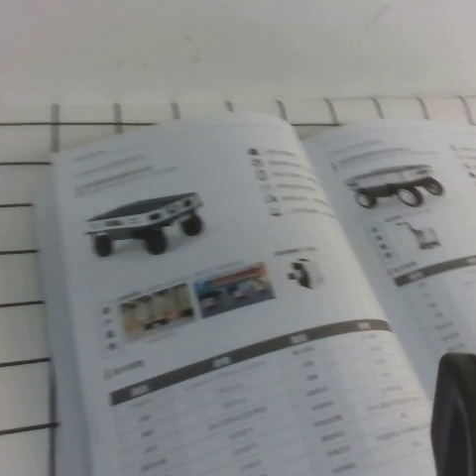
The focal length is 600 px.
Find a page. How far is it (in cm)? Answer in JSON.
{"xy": [237, 347], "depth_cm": 32.9}
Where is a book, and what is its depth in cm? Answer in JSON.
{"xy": [259, 290], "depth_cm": 35.1}
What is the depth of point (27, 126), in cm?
43.5
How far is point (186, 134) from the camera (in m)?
0.418
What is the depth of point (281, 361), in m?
0.329
